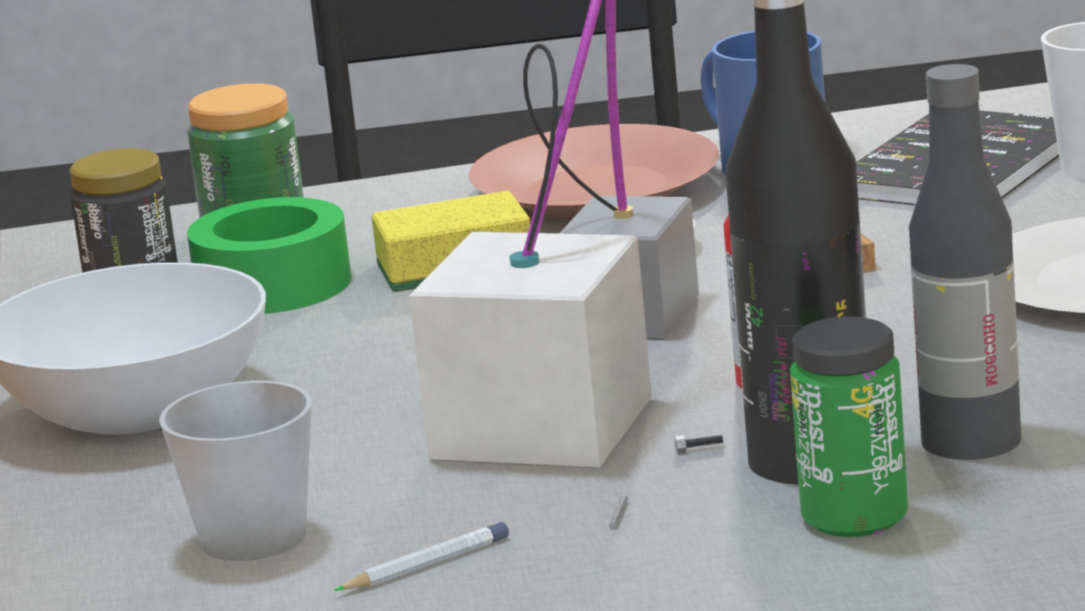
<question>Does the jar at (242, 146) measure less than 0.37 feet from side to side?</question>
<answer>yes</answer>
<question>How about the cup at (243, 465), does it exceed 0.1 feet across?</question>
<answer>yes</answer>
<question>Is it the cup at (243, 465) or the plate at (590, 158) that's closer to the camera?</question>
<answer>the cup</answer>
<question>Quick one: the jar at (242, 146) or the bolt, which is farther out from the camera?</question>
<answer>the jar</answer>
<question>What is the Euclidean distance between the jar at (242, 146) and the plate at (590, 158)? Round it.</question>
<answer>1 foot</answer>
